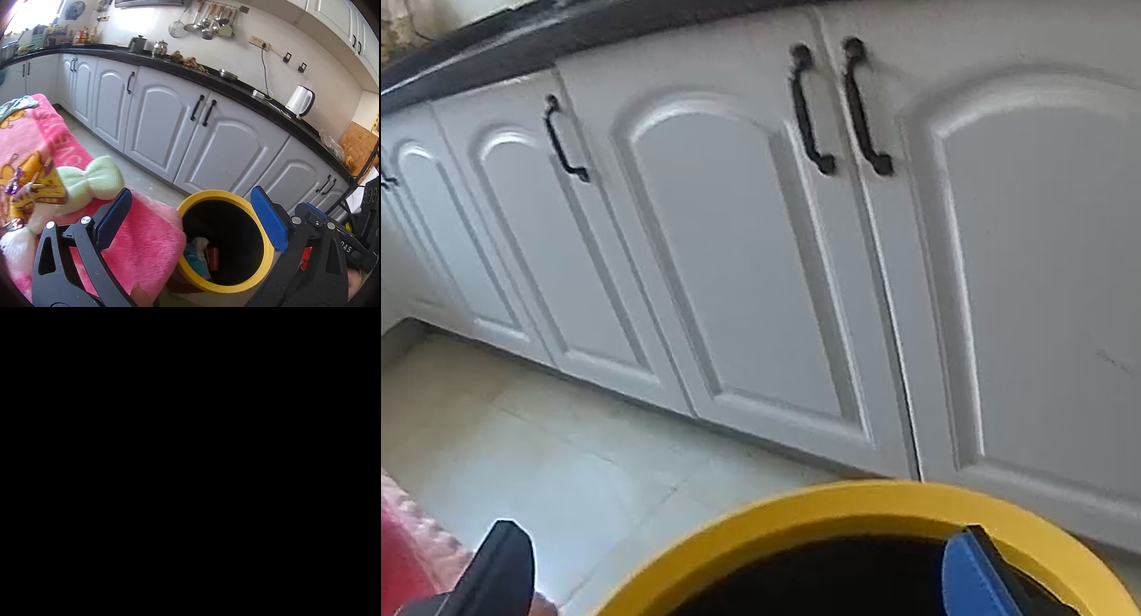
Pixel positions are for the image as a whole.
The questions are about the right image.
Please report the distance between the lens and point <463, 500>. approximately 124.8 cm
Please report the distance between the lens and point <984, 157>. approximately 54.3 cm
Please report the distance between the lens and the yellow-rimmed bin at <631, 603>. approximately 31.9 cm
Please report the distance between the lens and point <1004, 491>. approximately 75.6 cm
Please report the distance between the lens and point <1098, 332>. approximately 56.4 cm
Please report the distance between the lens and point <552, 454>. approximately 129.4 cm
